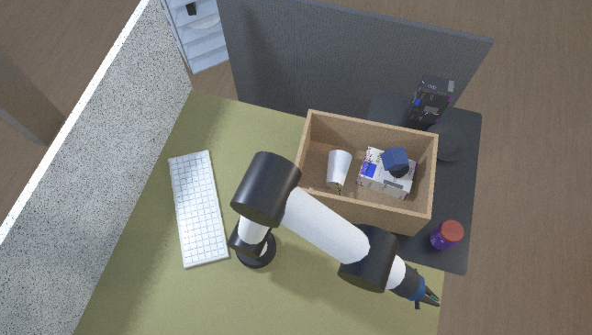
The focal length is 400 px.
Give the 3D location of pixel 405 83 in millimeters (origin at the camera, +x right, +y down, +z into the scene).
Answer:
(432, -331, 1578)

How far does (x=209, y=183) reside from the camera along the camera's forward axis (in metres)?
1.238

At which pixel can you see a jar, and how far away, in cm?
[446,235], 108.6 cm

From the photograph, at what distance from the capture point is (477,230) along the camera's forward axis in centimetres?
213.7

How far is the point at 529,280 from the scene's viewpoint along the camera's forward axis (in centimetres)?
202.8

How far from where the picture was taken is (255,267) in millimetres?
1124

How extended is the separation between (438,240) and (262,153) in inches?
26.94

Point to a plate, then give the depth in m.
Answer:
(449, 141), 1.315 m

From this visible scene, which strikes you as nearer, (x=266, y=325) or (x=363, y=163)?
(x=266, y=325)

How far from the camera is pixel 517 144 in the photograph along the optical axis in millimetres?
2360

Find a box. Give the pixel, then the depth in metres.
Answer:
[430, 98], 1.235 metres

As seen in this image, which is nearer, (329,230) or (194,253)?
(329,230)

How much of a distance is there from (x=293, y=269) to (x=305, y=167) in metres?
0.323

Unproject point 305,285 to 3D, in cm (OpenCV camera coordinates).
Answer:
(2.6, 33.5, 112.4)

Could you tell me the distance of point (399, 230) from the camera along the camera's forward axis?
3.815ft

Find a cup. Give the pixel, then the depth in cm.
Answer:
[338,167], 120.1 cm

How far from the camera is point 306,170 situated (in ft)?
4.172

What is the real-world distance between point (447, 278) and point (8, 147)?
2.574 m

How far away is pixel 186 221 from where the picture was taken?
3.889ft

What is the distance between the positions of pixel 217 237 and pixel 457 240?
26.61 inches
